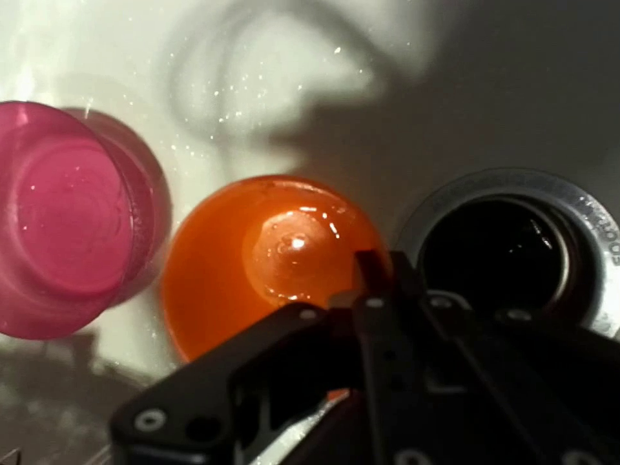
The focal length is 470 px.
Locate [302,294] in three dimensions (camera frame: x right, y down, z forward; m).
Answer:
(-0.003, 0.028, 0.209)

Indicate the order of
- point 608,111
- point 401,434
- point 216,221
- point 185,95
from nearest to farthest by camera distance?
point 401,434
point 216,221
point 608,111
point 185,95

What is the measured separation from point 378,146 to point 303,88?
50mm

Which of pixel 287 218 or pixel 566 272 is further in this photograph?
pixel 566 272

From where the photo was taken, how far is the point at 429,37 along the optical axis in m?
0.24

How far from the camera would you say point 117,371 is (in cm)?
28.5

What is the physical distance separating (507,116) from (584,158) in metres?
0.04

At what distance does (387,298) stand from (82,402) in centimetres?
24.0

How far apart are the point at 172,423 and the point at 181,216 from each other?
0.20 m

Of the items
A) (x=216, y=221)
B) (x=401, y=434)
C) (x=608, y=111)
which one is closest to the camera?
(x=401, y=434)

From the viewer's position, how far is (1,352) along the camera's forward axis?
0.29 meters

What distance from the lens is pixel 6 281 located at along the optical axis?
26.8 cm

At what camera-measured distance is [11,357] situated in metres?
0.29

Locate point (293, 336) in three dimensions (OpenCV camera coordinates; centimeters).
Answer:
(-0.4, 2.4, 11.1)

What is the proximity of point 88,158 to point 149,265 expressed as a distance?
7.2 centimetres

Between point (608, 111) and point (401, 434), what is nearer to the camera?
point (401, 434)

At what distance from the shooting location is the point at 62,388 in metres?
0.29

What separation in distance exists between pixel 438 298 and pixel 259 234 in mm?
96

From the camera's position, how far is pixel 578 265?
0.24 m

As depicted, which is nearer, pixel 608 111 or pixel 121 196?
pixel 608 111

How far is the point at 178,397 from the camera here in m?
0.09

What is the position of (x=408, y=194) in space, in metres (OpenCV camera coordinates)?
(0.051, -0.020, 0.250)

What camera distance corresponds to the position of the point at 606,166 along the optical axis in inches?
9.14
